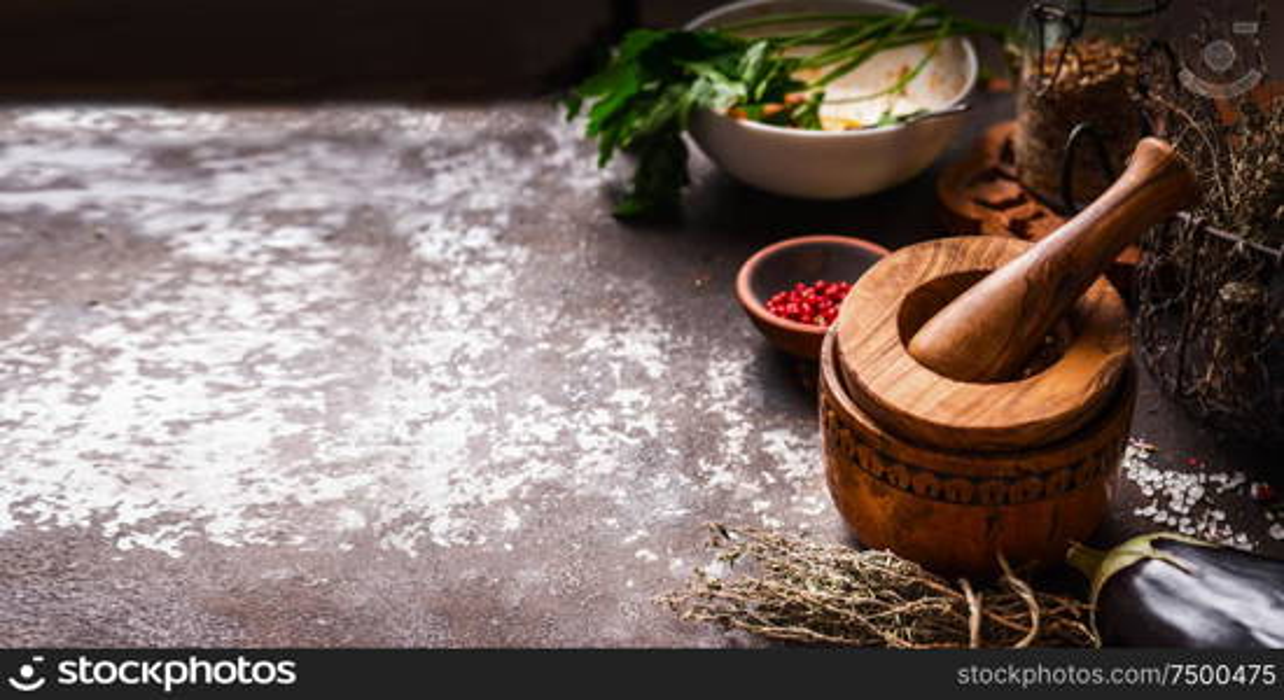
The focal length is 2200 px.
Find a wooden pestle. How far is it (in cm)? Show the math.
Position in the image: (1051, 274)
Edge pixels: (937, 372), (1182, 162)
Apparent size = sqrt((1182 - 937)^2 + (372 - 162)^2) = 323 px
Physical size ≈ 12.2 cm
Distance = focal length * physical size / apparent size = 2200 * 12.2 / 323 = 83.1 cm
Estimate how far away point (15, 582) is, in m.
0.901
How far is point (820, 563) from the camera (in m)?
0.846
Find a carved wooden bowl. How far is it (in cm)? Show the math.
Position in the image: (970, 486)
Edge pixels: (825, 472), (1110, 495)
Apparent size = sqrt((1110 - 825)^2 + (495 - 472)^2) = 286 px
Physical size ≈ 10.7 cm
Distance = focal length * physical size / apparent size = 2200 * 10.7 / 286 = 82.3 cm
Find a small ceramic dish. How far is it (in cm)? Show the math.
Position in the image: (792, 271)
Edge pixels: (752, 320), (860, 239)
Apparent size = sqrt((860 - 752)^2 + (320 - 239)^2) = 135 px
Physical size ≈ 6.2 cm
Distance = focal length * physical size / apparent size = 2200 * 6.2 / 135 = 101.0 cm
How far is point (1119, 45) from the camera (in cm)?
99.6
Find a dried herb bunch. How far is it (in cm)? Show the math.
Position in the image: (864, 600)
Edge pixels: (664, 596), (1089, 628)
Apparent size = sqrt((1089 - 664)^2 + (628 - 596)^2) = 426 px
Physical size ≈ 16.2 cm
Distance = focal length * physical size / apparent size = 2200 * 16.2 / 426 = 83.7 cm
